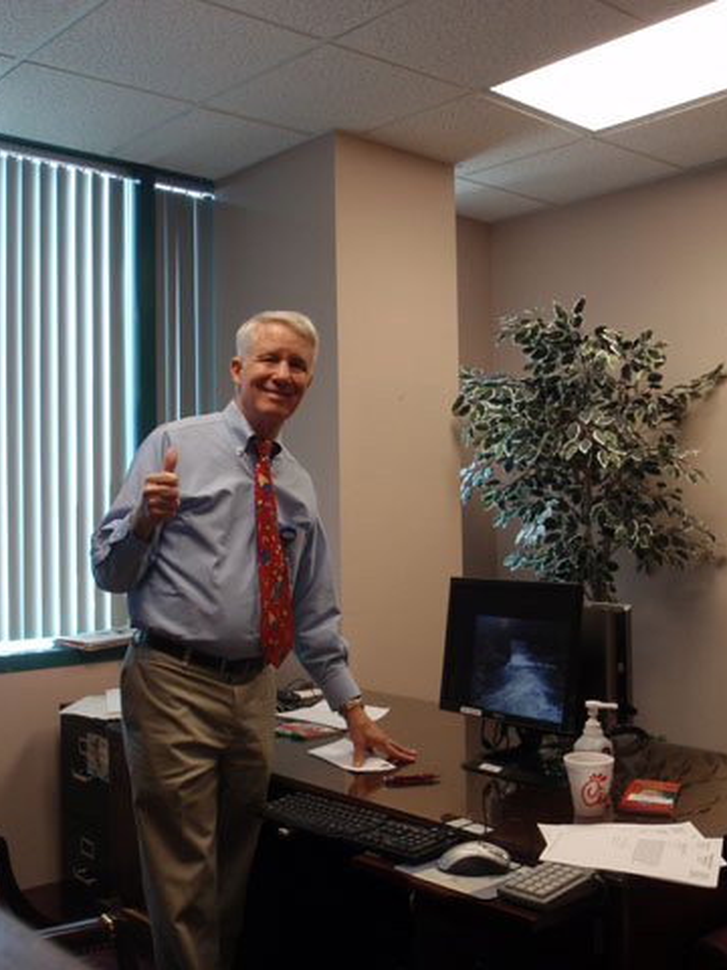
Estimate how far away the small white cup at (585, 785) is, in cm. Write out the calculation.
Endpoints: (589, 751), (589, 819)
Actual size: about 12.8 cm
Apparent size = 819 - 751 = 68 px
Focal length: about 1040 px
Distance = focal length * actual size / apparent size = 1040 * 12.8 / 68 = 195.8 cm
